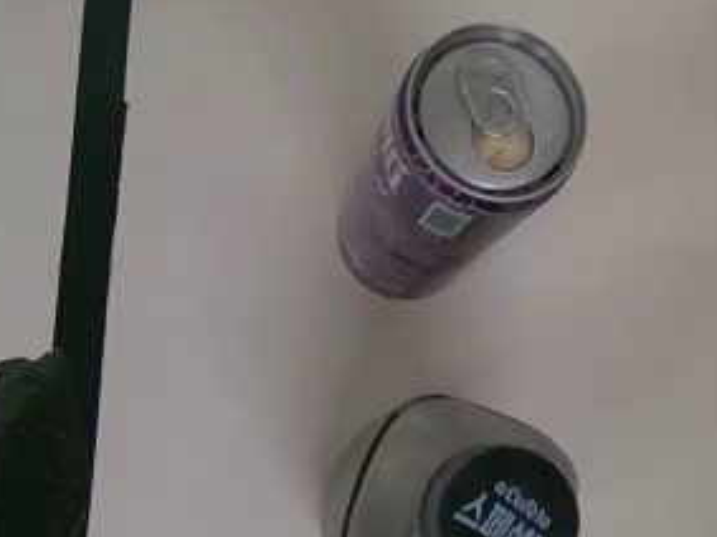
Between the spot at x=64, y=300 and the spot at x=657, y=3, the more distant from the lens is the spot at x=657, y=3.
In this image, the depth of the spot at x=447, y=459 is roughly 26.3 centimeters.
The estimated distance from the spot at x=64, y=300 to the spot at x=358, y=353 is 11.7 centimeters.
